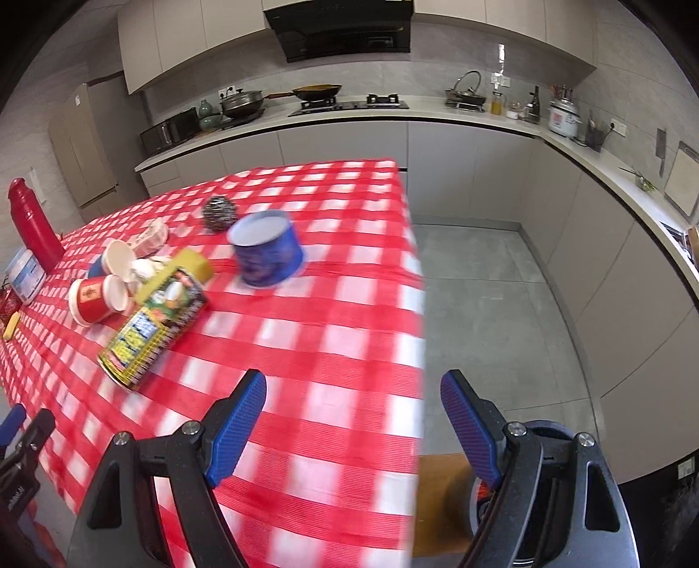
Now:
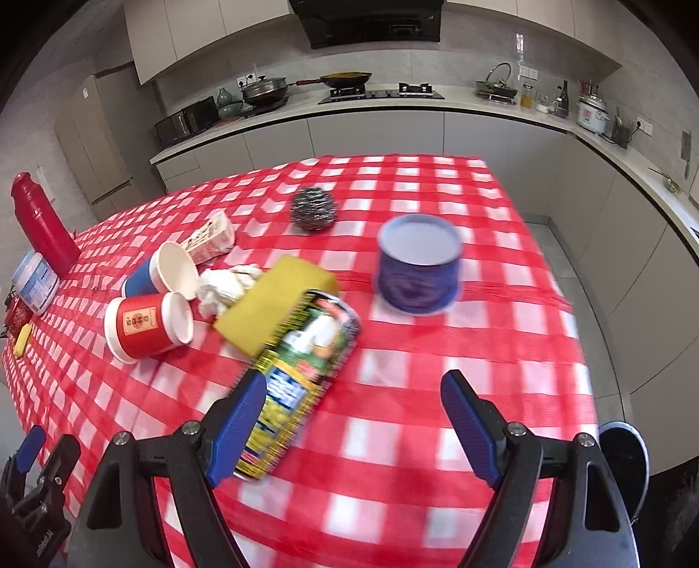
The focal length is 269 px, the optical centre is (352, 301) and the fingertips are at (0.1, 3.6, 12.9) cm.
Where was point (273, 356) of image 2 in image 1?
[143, 305]
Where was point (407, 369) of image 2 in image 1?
[235, 326]
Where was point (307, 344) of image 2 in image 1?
[162, 298]
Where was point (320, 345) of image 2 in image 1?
[169, 300]
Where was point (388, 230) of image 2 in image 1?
[240, 224]
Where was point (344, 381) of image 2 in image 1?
[194, 332]
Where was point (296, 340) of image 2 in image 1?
[157, 296]
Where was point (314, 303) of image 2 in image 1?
[174, 274]
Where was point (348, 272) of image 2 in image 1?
[227, 260]
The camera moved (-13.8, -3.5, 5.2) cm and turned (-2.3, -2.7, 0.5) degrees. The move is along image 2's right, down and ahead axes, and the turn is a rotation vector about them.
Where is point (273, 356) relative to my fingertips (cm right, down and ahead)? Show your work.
Same point in image 1: (143, 305)
Lens distortion: too large to triangulate
Estimated depth ≈ 15.2 cm
Right of the camera ≈ -4.7 cm
Down from the camera ≈ 3.3 cm
Offset = (right, down, depth) - fingertips = (-4.7, 3.3, 15.2) - (0.1, 3.6, 12.9) = (-4.8, -0.3, 2.3) cm
Between the fingers? no
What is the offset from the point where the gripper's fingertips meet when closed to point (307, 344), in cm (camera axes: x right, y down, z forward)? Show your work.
Same point in image 1: (162, 298)
Lens distortion: too large to triangulate
Estimated depth ≈ 15.8 cm
Right of the camera = (x - centre x) * depth / focal length = (307 - 352) * 15.8 / 269 = -2.6 cm
Down from the camera = (y - centre y) * depth / focal length = (344 - 301) * 15.8 / 269 = 2.5 cm
Offset = (right, down, depth) - fingertips = (-2.6, 2.5, 15.8) - (0.1, 3.6, 12.9) = (-2.7, -1.1, 2.9) cm
Between the fingers? no
